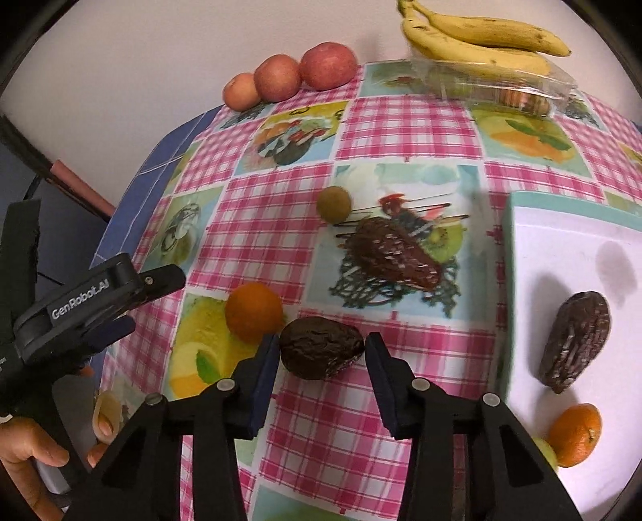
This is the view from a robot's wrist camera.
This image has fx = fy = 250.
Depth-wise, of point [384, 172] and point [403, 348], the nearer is point [403, 348].
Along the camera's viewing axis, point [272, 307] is 14 centimetres out.
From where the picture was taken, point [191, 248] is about 23 centimetres away.
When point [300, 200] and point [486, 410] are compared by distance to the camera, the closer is point [486, 410].
